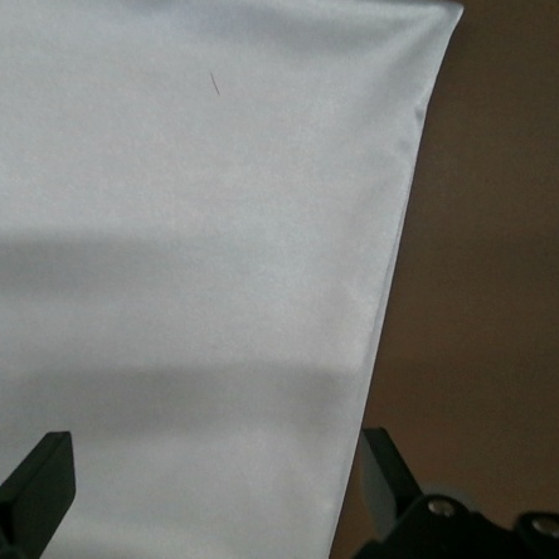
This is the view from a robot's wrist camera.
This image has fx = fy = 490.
Q: Looking at the image, how far left or right of the fingertips is the cloth located at <121, 243>?
A: 5.4 cm to the left
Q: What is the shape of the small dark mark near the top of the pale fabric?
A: A short, thin line.
Q: Vertical misalignment, gripper frame, to the cloth located at <121, 243>: how much and which way?
A: 5.8 cm up
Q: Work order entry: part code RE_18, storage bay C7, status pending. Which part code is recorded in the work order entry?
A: RE_18
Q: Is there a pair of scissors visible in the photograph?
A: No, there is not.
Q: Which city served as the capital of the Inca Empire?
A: Cusco was the capital of the Inca Empire.
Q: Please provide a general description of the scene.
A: A smooth, slightly shiny white or pale grey cloth lies over a brown surface, with soft shadow bands running across it. A small dark strand is visible on its upper part. The dark jaws of a gripper appear at the lower left and lower right of the image.
